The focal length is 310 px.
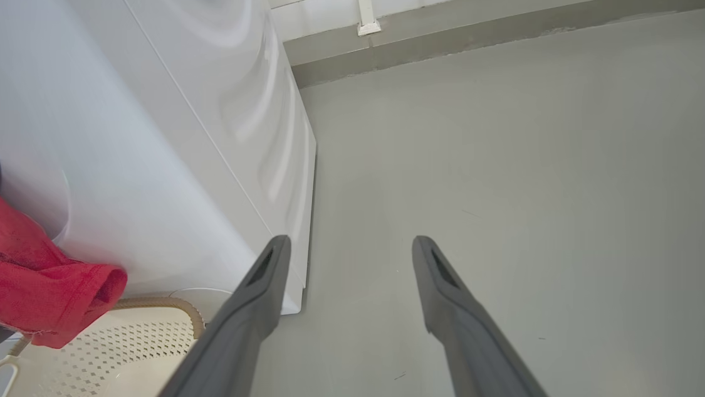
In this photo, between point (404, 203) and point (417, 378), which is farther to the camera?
point (404, 203)

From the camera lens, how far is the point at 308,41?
944 mm

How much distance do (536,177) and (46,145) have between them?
2.011ft

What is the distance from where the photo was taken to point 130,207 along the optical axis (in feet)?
0.833

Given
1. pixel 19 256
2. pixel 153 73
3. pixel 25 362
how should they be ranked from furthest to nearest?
pixel 25 362 > pixel 19 256 > pixel 153 73

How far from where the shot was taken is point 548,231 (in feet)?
1.488

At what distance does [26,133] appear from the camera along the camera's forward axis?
213 millimetres

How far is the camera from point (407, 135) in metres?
0.661

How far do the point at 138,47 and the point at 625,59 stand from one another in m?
0.902

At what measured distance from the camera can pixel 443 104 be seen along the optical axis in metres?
0.702

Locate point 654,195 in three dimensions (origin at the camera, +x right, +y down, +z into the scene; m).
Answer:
(0.442, -0.005, 0.452)

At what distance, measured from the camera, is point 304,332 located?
1.419 ft

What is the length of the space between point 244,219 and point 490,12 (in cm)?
88.5

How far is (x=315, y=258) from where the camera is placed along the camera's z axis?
506 millimetres

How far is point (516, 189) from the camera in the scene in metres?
0.512

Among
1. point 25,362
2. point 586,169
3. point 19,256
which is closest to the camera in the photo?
point 19,256

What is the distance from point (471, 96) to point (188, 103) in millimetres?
632

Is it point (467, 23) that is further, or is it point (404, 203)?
point (467, 23)

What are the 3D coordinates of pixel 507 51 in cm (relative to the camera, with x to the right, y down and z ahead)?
(39.6, -37.6, 78.9)

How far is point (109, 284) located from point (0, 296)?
0.276 ft

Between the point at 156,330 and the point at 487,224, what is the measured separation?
49.5 centimetres

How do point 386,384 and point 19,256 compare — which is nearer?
point 19,256

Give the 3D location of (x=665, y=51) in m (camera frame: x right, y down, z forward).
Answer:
(0.683, -0.321, 0.657)
